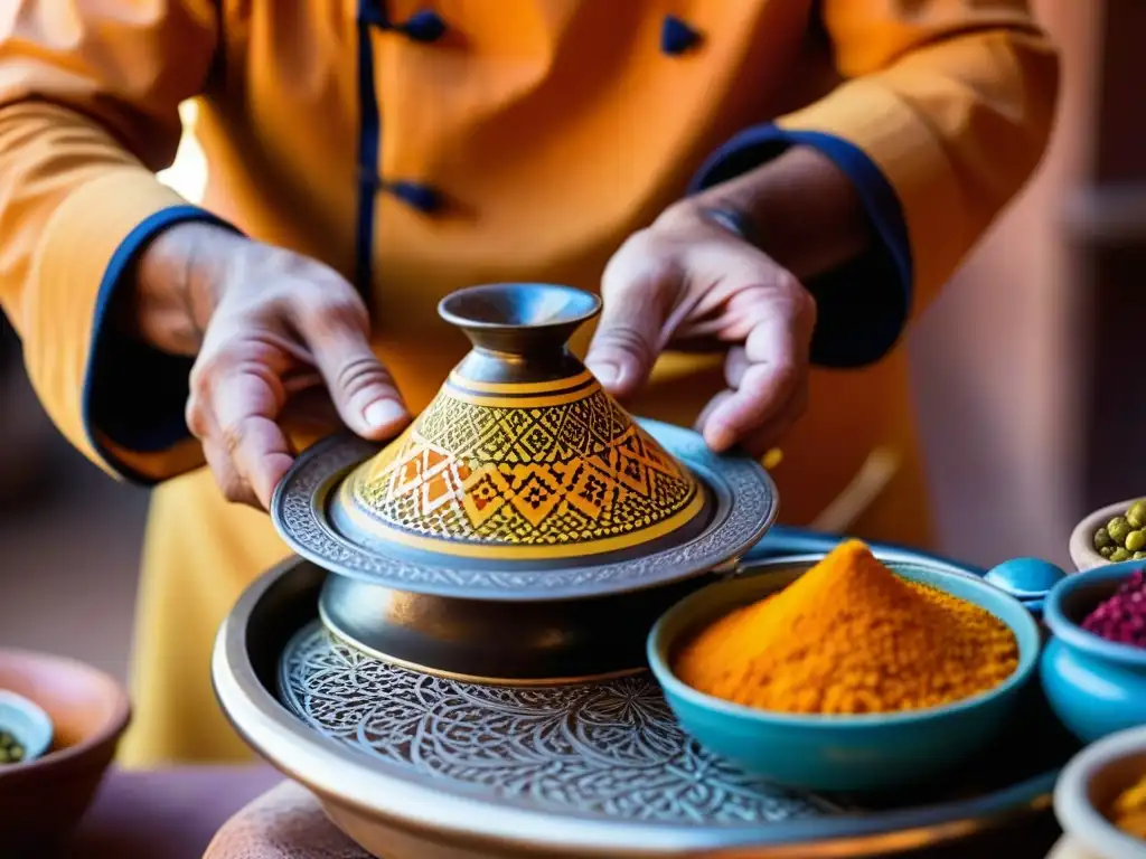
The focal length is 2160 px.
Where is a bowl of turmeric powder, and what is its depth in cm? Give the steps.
Position in the image: (847, 668)
Endpoints: (655, 671), (1036, 661)
Size in the image = sqrt((1036 - 655)^2 + (671 - 661)^2) = 381 px
Real size: about 16.5 cm
Depth = focal length * real size / size in the image = 2160 * 16.5 / 381 = 93.5 cm
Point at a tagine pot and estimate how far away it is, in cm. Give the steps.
Position in the image: (519, 511)
Endpoints: (289, 541), (767, 477)
Size in the image = sqrt((767 - 289)^2 + (541 - 477)^2) = 482 px
Real size: about 23.6 cm
Depth = focal length * real size / size in the image = 2160 * 23.6 / 482 = 105.8 cm
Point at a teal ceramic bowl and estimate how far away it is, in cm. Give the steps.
Position in the image: (841, 736)
Endpoints: (665, 696), (1015, 702)
Size in the image = sqrt((1015 - 665)^2 + (702 - 696)^2) = 350 px
Real size: about 14.6 cm
Depth = focal length * real size / size in the image = 2160 * 14.6 / 350 = 90.1 cm
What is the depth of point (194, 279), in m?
1.310
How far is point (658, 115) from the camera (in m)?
1.441
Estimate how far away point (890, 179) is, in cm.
136.4
